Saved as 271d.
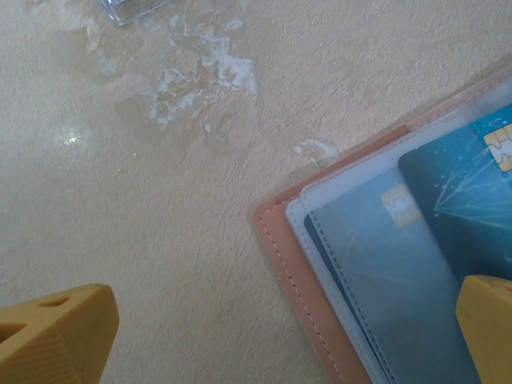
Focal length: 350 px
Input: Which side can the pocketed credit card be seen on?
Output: Right.
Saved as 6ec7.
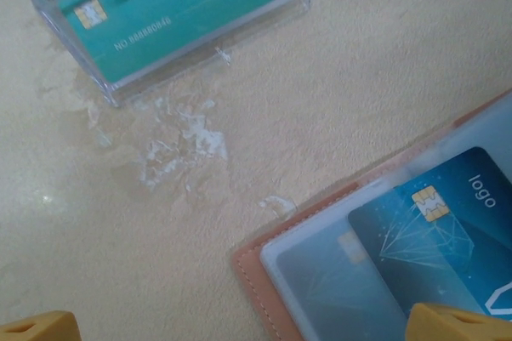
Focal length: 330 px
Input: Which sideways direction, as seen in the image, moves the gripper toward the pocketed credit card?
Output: Right.
